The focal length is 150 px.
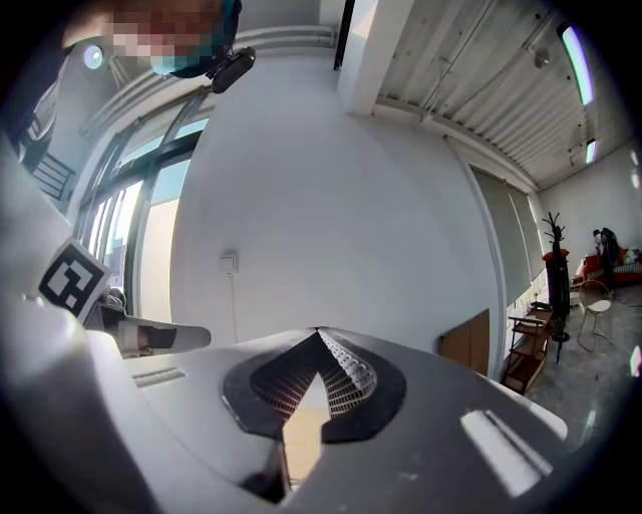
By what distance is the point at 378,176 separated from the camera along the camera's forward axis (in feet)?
2.785

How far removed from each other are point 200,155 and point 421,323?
1762 mm

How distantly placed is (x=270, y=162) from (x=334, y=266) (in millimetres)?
718

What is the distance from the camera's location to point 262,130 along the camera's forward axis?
0.856 meters

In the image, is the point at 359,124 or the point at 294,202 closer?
the point at 294,202

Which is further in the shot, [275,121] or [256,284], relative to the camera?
[275,121]

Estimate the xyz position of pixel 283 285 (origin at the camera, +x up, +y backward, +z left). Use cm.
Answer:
(-14.7, -67.7, 16.6)

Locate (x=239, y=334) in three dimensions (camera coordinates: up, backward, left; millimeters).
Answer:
(-381, -612, 376)

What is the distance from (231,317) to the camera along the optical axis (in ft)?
2.056

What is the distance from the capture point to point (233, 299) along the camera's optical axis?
2.118ft

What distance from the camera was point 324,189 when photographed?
31.23 inches

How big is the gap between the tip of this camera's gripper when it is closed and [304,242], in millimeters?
632

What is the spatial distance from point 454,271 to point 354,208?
766 millimetres

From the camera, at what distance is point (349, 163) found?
2.782ft

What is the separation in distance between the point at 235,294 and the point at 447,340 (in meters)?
1.183

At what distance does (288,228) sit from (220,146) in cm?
82.6

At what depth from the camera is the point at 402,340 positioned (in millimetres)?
659

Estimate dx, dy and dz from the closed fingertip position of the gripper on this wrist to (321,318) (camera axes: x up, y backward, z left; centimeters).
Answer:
(-24.4, -55.2, -1.7)

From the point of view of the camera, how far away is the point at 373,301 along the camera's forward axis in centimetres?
69.2

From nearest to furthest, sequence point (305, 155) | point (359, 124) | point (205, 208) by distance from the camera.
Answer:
point (205, 208) < point (305, 155) < point (359, 124)

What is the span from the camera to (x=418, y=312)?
27.49 inches

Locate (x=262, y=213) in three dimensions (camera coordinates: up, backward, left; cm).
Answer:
(20.8, -73.8, 29.4)

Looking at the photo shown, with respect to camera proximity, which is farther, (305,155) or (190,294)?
(305,155)

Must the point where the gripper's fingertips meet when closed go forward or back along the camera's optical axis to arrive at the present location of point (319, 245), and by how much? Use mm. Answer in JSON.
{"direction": "forward", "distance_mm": 622}

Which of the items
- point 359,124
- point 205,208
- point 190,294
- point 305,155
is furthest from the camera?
point 359,124

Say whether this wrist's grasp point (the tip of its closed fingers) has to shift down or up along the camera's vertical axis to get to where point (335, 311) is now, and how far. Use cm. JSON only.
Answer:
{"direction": "down", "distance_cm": 21.5}

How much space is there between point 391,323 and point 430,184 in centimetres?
98.8
